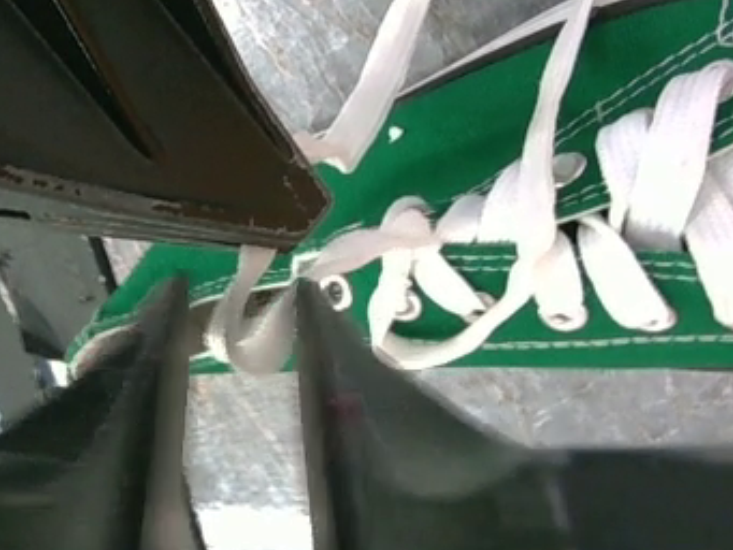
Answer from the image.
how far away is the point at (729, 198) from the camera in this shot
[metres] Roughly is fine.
About 0.17 metres from the camera.
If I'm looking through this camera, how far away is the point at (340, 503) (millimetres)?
93 millimetres or so.
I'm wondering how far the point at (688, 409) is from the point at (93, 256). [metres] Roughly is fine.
Just about 0.23 metres.
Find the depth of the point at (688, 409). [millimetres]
Estimated at 235 millimetres.
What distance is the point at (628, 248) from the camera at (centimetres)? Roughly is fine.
17 centimetres, roughly.
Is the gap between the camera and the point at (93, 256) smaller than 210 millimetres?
no
